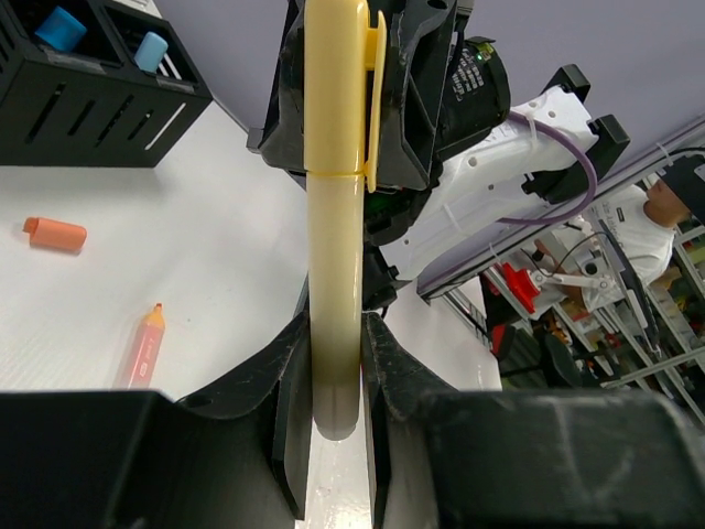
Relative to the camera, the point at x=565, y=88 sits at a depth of 40.0 cm.
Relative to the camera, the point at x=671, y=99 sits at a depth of 70.1 cm.
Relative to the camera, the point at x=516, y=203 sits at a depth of 47.5 cm.
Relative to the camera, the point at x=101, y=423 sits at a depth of 3.2 cm.
